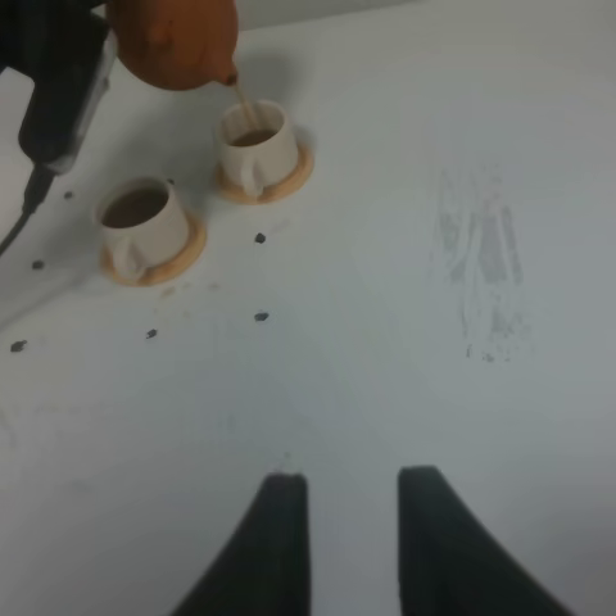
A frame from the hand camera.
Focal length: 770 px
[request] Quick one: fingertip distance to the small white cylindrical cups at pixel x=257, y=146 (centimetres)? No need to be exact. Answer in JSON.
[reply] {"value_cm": 43}
